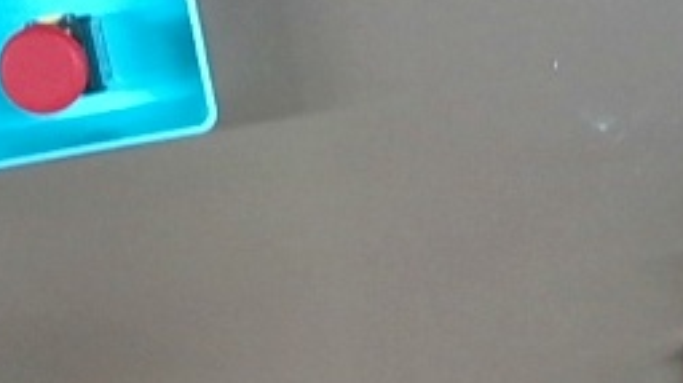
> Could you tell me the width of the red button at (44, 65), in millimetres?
38
